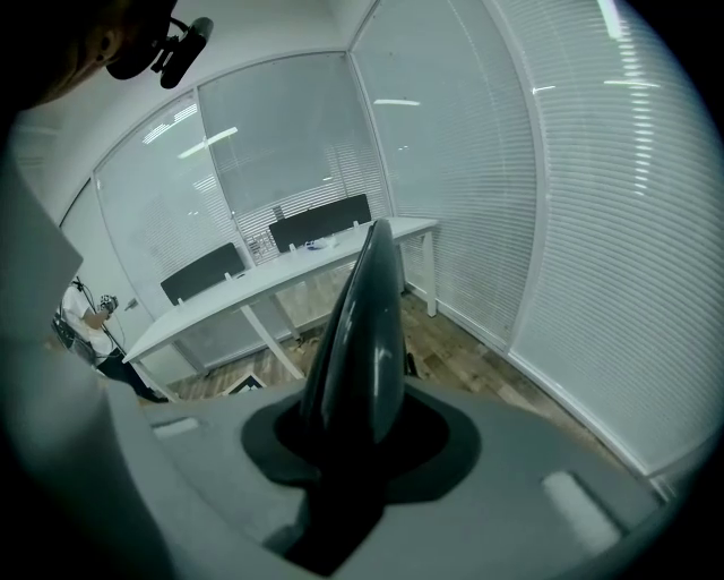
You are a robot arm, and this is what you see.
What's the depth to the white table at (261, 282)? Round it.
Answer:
81 cm.
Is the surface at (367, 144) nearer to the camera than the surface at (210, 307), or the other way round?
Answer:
The surface at (210, 307).
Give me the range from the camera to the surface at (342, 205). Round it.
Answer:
126 cm.
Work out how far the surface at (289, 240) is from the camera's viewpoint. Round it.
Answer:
122 cm.
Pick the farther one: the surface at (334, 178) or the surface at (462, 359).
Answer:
The surface at (334, 178).
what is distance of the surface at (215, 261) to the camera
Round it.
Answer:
106 cm.
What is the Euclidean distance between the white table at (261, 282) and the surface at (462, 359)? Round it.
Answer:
125 cm.
